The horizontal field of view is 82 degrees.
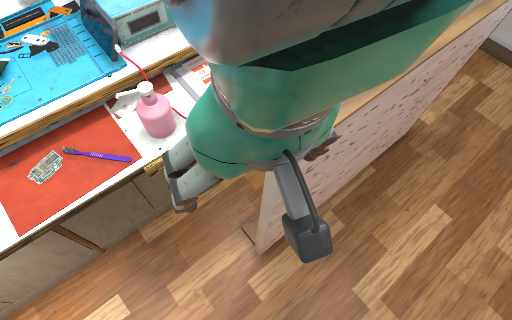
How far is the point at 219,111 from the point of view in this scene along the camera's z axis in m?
0.139

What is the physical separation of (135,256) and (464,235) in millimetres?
1423

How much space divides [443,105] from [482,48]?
0.620 m

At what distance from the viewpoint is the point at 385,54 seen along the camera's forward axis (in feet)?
0.248

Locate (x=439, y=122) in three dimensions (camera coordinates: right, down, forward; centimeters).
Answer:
(100.2, -20.5, 160.2)

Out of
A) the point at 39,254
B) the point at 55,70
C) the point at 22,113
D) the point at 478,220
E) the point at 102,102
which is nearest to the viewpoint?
the point at 22,113

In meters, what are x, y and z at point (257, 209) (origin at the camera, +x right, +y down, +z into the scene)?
(0.007, 0.223, 1.323)

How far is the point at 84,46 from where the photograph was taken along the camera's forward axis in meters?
0.678

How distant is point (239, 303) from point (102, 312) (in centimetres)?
51.5

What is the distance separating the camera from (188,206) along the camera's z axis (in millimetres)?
235

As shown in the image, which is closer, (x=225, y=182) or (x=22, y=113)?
(x=22, y=113)

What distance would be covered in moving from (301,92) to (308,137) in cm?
7.6

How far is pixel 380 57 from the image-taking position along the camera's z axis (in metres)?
0.076

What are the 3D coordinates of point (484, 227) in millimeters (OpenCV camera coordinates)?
(1028, 304, 1319)

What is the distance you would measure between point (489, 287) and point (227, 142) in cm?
152.2

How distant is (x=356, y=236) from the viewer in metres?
1.279

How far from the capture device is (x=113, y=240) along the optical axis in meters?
1.192

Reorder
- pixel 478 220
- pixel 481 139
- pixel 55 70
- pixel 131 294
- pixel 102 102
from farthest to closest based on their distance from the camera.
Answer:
pixel 481 139
pixel 478 220
pixel 131 294
pixel 102 102
pixel 55 70

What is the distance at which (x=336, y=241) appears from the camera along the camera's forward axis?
126.5cm

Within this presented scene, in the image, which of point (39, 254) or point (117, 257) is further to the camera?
point (117, 257)

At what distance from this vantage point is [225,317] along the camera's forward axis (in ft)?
3.643

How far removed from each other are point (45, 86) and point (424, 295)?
142.9 centimetres
